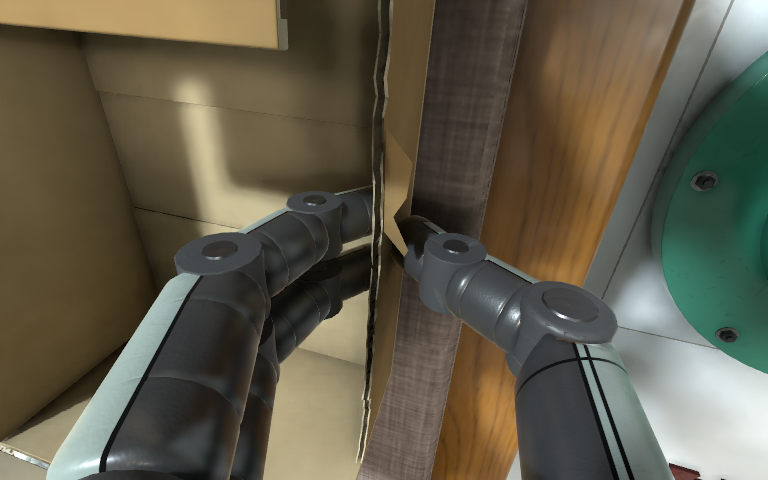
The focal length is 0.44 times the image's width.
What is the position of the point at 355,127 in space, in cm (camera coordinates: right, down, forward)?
(-1.1, -4.2, 13.4)

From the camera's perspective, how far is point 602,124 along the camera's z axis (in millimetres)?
155

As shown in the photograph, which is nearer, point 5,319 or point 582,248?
point 5,319

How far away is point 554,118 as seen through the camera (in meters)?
0.160

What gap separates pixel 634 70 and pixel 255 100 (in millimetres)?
152

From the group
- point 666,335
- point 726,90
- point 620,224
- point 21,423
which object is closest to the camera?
point 21,423

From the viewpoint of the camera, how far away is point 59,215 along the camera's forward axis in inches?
5.97

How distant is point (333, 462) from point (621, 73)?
0.655 ft

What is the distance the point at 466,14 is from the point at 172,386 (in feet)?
0.444

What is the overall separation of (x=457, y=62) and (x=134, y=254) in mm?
187

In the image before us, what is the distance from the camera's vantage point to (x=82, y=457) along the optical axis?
3.9 centimetres

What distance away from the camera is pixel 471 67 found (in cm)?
12.9

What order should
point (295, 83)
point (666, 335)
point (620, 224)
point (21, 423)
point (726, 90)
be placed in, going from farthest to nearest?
point (666, 335)
point (620, 224)
point (726, 90)
point (21, 423)
point (295, 83)

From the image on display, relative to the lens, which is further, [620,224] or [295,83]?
[620,224]

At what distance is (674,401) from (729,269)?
1.020 feet

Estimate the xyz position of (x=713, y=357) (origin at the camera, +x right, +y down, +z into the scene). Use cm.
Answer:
(54.2, 19.3, 58.4)

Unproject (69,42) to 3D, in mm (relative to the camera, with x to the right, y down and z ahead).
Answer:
(-127, -79, 143)

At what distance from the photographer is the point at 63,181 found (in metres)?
0.151

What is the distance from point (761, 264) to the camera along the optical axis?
46.1 cm

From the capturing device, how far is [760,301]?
0.481 metres

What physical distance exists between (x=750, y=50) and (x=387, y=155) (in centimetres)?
56.3

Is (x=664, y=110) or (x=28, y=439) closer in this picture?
(x=28, y=439)

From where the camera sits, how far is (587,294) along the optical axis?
85mm
